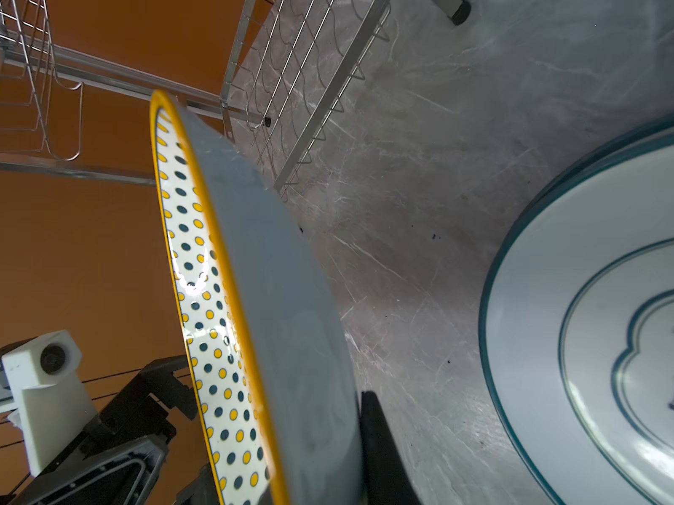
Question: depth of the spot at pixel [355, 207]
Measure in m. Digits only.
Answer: 0.34

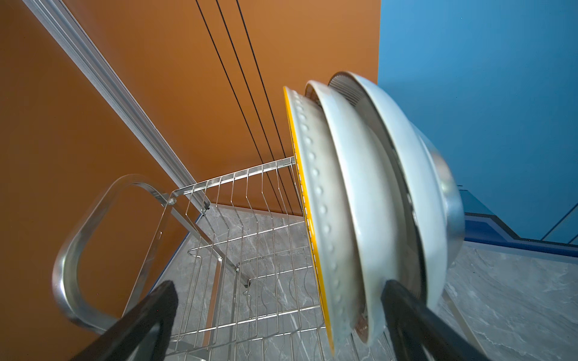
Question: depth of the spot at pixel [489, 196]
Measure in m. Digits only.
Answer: 0.39

